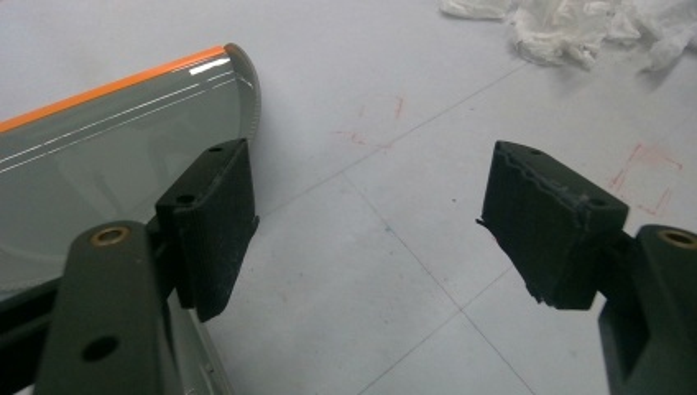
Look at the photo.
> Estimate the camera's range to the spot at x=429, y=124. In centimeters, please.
21.7 cm from the camera.
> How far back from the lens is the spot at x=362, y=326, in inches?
Close to 6.1 in.
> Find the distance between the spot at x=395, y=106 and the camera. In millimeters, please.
About 226 mm from the camera.
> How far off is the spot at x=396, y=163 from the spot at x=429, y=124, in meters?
0.037 m or so.
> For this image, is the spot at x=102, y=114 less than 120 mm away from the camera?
No.
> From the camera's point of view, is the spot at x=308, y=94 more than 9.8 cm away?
Yes.
